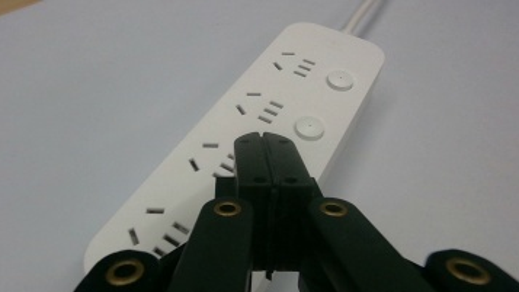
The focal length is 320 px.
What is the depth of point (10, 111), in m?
0.218
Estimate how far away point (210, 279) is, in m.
0.056
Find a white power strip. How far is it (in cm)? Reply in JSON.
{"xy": [297, 98], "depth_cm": 17.3}
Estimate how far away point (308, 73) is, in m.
0.184
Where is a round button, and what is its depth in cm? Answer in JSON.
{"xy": [307, 127], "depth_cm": 15.9}
